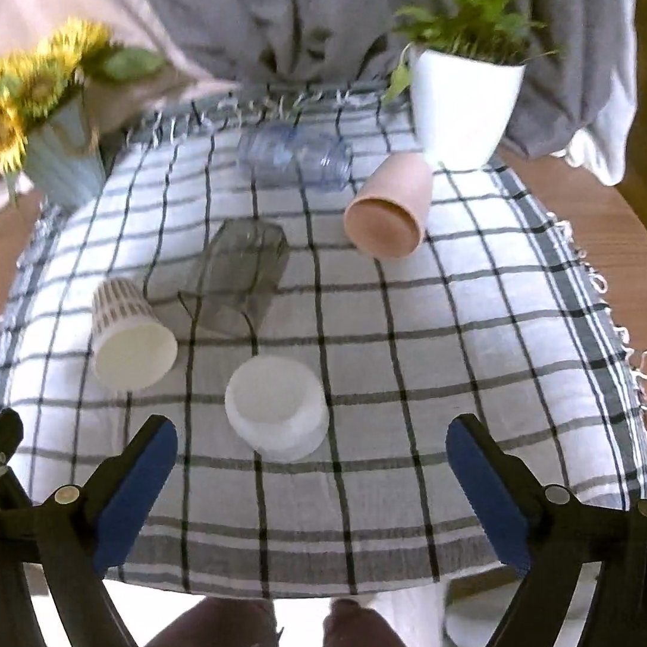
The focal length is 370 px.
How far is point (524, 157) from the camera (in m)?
0.430
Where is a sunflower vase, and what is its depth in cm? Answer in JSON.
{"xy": [62, 159], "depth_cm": 38.1}
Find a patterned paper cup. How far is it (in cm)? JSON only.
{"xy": [131, 340], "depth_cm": 26.3}
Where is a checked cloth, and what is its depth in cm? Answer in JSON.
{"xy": [455, 361], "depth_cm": 28.5}
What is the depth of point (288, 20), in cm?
39.1
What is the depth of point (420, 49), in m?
0.305
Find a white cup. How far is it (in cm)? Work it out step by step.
Position in the image: (278, 412)
Opposite edges: (245, 440), (314, 371)
Size in pixels = √((314 - 245)² + (440 - 371)²) = 98 px
True size ≈ 6.1 cm
Depth = focal length × true size / size in pixels = 370 × 6.1 / 98 = 23.0 cm
